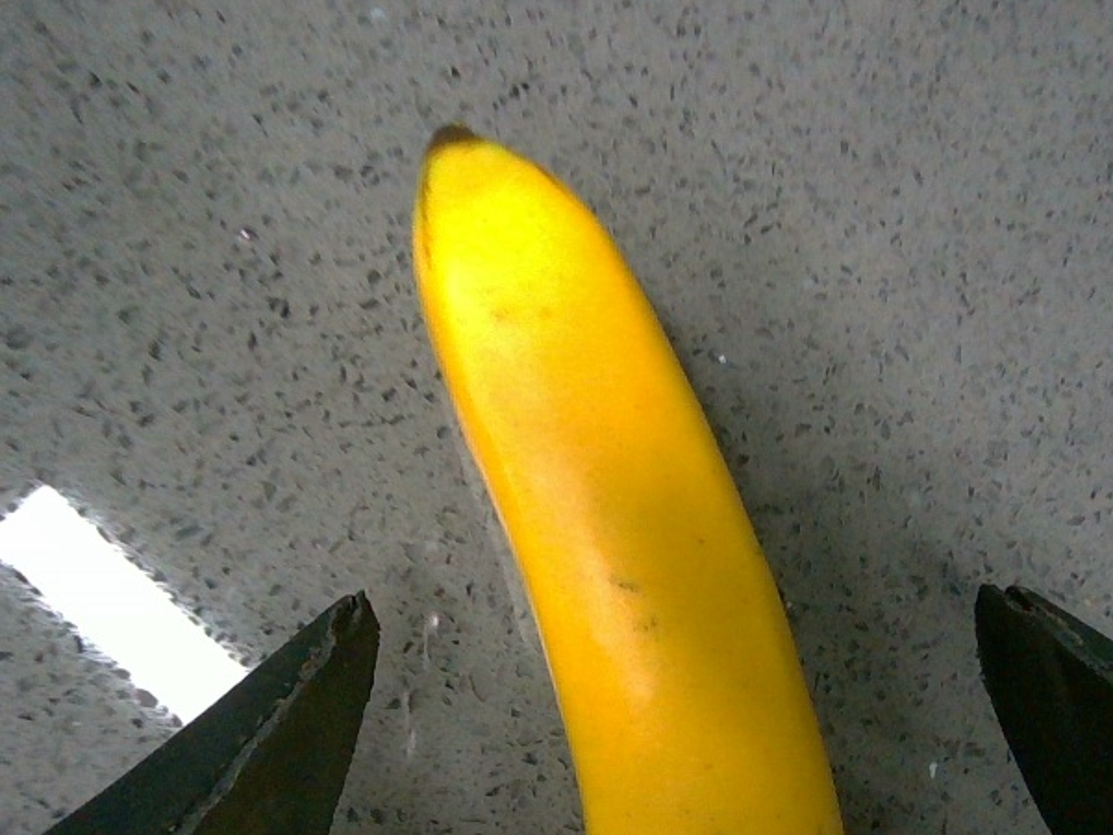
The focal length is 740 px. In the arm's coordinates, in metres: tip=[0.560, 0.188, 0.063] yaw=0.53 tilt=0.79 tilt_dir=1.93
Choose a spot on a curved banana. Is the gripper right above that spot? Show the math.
Curved banana: at (686, 702)
Where the gripper would land: (651, 613)
Error right in the image ≈ 0.004 m
Error up in the image ≈ -0.011 m
Image right, in the arm's axes = (cos(yaw), sin(yaw)) = (cos(0.53), sin(0.53)) = (0.863, 0.506)
Image up, in the arm's axes = (-sin(yaw), cos(yaw)) = (-0.506, 0.863)
Move = error right × image right + error up × image up = 0.004 × (0.863, 0.506) + (-0.011) × (-0.506, 0.863) = (0.009, -0.007) m
Target = tip + move = (0.560, 0.188) + (0.009, -0.007) = (0.569, 0.181) m
Distance to move = √(0.009² + (-0.007)²) = 0.011 m
Lined up (within 0.02 m)? 0.011 < 0.02, so yes
